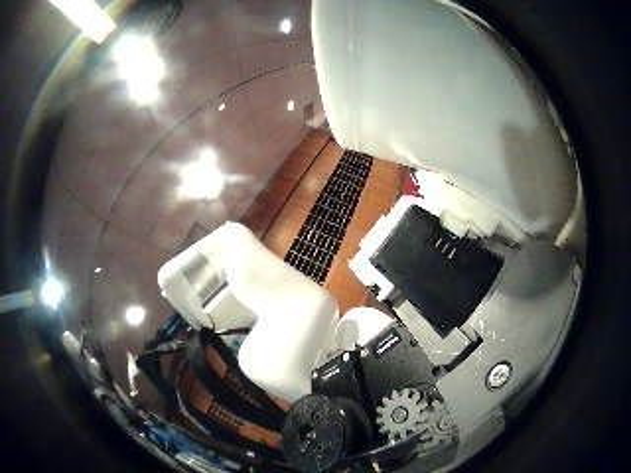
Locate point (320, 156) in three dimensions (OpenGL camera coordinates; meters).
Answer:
(0.198, 1.976, -3.627)

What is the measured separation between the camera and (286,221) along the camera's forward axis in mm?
3104

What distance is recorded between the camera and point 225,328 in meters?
0.206

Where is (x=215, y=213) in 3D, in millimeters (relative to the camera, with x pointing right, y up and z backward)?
(-1707, 335, -2349)

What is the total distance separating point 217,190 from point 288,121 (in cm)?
216.4

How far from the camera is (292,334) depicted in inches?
5.39

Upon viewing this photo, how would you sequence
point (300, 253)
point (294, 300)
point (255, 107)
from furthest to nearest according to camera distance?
point (300, 253)
point (255, 107)
point (294, 300)

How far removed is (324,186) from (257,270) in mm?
3383

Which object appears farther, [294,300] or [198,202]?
[198,202]

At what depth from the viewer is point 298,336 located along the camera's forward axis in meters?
0.137

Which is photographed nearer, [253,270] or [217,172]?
[253,270]

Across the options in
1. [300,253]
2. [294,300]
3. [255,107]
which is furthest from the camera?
[300,253]

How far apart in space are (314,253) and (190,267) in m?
2.780

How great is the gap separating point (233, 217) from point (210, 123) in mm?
1843

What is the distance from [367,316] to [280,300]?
0.450 feet

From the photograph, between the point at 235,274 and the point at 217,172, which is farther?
the point at 217,172

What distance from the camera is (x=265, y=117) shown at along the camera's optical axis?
7.255 feet

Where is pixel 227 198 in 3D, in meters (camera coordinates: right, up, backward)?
(-1.536, 0.629, -2.451)

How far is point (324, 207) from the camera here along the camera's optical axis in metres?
3.220

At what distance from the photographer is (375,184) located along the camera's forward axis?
11.133 ft

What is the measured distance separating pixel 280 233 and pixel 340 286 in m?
1.573

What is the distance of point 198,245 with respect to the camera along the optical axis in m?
0.214

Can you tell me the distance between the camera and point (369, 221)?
3098 mm
